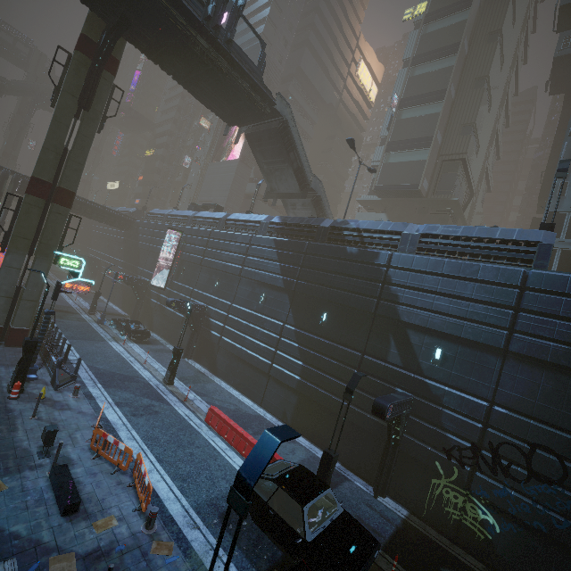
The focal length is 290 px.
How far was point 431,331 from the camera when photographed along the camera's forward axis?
14211 mm

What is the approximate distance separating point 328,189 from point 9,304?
56.9 metres

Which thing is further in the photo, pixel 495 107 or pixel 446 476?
pixel 495 107

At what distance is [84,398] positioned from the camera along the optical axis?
14.3 meters

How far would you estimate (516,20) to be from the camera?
3828 centimetres

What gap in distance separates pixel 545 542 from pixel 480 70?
148ft

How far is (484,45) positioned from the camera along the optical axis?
34.9 m

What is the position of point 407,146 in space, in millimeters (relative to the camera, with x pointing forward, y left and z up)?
(35281, -15050, 17144)

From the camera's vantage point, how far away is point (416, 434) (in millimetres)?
13461

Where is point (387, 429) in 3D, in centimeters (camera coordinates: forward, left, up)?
(1362, -487, -687)

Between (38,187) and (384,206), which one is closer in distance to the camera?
(38,187)

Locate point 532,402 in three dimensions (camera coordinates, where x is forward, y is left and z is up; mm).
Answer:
(11422, -9869, -4694)

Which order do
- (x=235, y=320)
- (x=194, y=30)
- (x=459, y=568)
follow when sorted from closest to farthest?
(x=459, y=568)
(x=194, y=30)
(x=235, y=320)

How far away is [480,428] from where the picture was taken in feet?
39.6

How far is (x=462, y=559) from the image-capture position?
11.1 metres

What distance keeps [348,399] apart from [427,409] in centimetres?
496

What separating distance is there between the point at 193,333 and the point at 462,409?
20331 millimetres

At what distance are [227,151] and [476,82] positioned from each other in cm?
4096

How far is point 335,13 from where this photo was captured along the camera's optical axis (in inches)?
2031

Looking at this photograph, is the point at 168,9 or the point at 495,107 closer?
the point at 168,9

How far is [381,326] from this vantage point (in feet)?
51.8

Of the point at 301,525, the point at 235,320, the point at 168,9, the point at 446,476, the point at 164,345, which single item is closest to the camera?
the point at 301,525

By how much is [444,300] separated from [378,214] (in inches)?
1072
